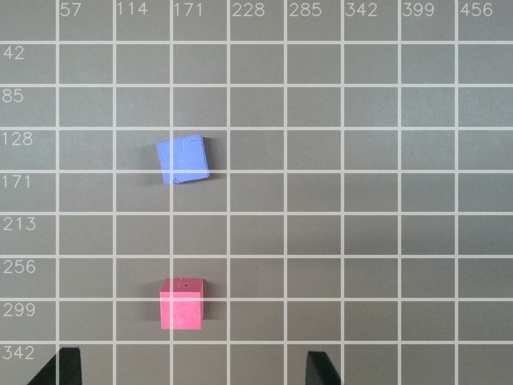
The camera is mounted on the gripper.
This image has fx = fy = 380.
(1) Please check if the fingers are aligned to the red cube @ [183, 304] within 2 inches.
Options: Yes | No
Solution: No
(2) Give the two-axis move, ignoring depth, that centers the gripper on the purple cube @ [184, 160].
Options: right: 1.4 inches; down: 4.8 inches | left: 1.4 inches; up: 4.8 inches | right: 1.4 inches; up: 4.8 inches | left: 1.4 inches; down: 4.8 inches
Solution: left: 1.4 inches; up: 4.8 inches
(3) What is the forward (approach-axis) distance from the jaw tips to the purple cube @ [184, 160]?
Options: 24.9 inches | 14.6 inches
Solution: 14.6 inches
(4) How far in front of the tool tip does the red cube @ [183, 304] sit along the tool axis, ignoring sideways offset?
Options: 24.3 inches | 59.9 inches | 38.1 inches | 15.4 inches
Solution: 15.4 inches
